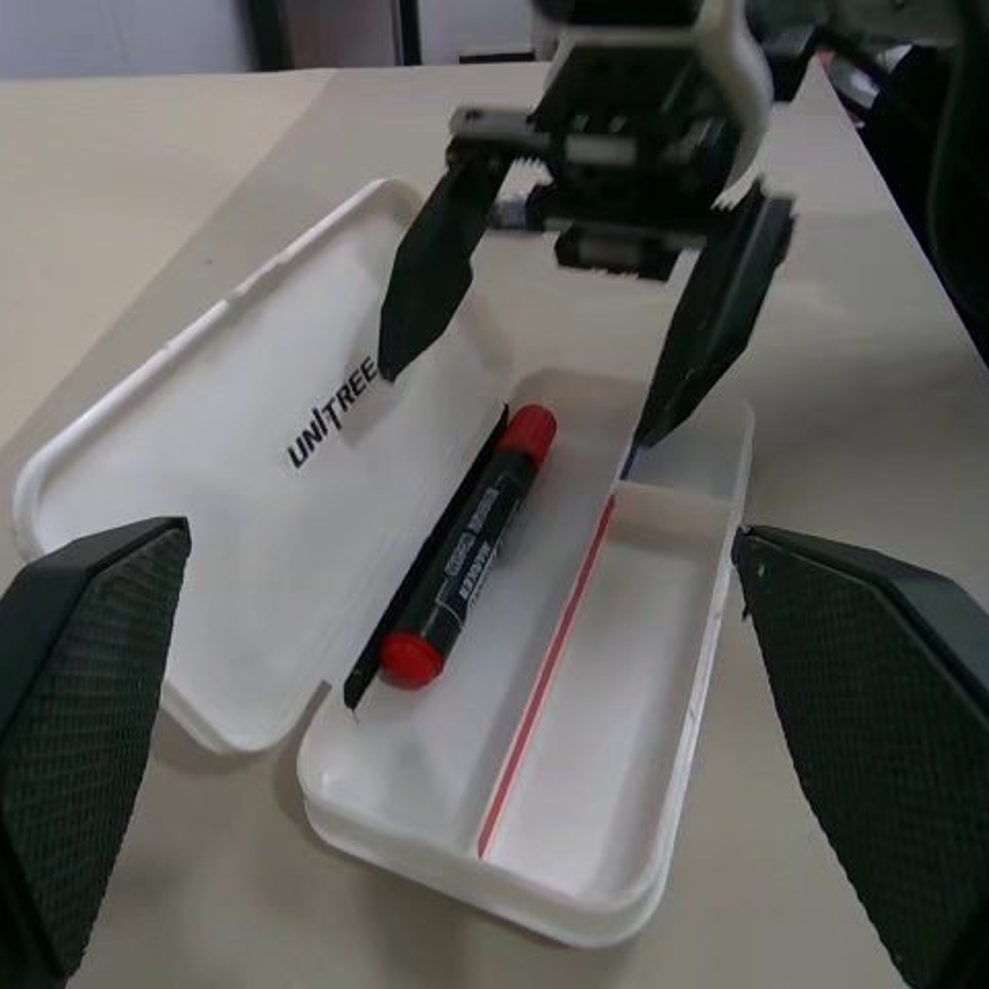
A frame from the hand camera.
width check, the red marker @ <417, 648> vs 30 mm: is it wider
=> nope
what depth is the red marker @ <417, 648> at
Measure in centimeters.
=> 22
